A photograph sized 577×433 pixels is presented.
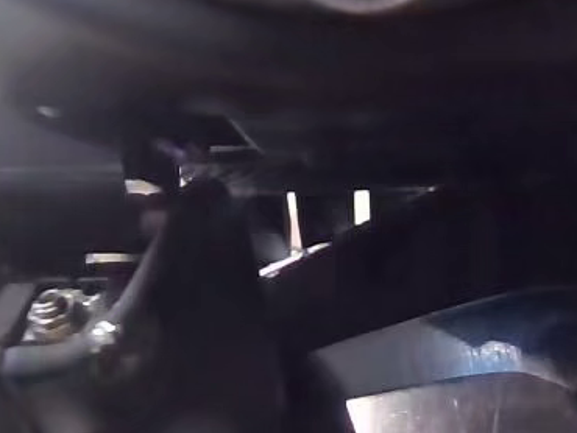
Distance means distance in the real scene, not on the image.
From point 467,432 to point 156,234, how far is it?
6.0 cm

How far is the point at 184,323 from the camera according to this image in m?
0.066

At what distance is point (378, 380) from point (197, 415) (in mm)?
34

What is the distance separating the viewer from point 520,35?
52 mm

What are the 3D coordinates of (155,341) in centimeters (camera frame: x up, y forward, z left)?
(-1.6, 6.1, 1.7)

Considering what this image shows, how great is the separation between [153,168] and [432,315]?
0.054m

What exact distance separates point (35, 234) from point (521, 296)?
7.8 centimetres

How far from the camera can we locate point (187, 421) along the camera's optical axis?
2.62 inches

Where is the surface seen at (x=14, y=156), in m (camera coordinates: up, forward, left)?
(0.008, 0.065, 0.035)

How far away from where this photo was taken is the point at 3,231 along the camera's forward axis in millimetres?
66

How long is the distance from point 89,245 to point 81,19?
0.092 feet

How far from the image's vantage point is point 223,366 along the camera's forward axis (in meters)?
0.071

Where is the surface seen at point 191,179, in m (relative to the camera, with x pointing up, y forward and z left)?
(0.005, 0.074, 0.015)

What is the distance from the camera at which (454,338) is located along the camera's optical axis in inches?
3.25

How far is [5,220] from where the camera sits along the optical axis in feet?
0.215

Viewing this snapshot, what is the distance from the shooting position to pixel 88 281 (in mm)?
64

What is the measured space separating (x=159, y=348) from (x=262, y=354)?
0.069ft

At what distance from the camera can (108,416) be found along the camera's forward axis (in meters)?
0.060
